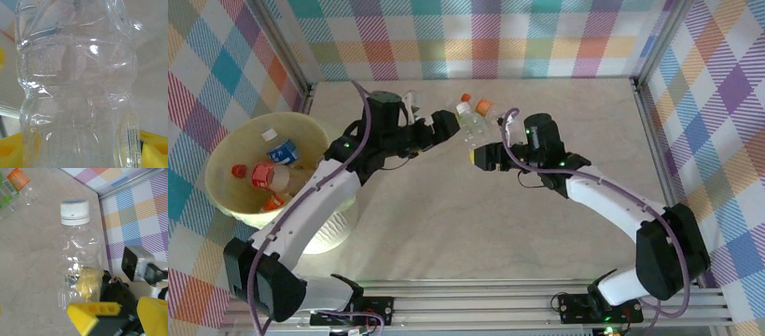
| horizontal and vertical TCP correction for the orange-labelled bottle located at (18, 178) (centimeters; positive means right and down) | (-12.2, -8.9) |
